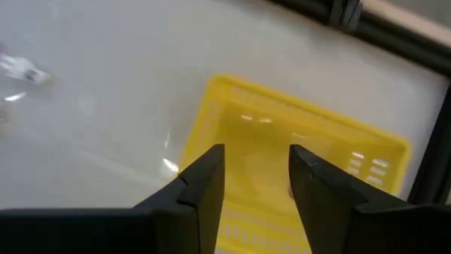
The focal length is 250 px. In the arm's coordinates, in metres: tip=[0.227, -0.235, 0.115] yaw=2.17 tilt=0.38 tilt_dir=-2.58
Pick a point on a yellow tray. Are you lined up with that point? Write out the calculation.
Yellow tray: at (254, 119)
Spot straight below the gripper: (250, 141)
Gap right in the image ≈ 0.005 m
Gap up in the image ≈ 0.020 m
Image right, in the arm's axes = (cos(yaw), sin(yaw)) = (cos(2.17), sin(2.17)) = (-0.564, 0.826)
Image up, in the arm's axes = (-sin(yaw), cos(yaw)) = (-0.826, -0.564)
Move = gap right × image right + gap up × image up = 0.005 × (-0.564, 0.826) + 0.020 × (-0.826, -0.564) = (-0.019, -0.007) m
Target = tip + move = (0.227, -0.235) + (-0.019, -0.007) = (0.208, -0.242) m
Distance to move = √((-0.019)² + (-0.007)²) = 0.02025 m
Lined up (within 0.02 m)? 0.02025 ≥ 0.02, so no
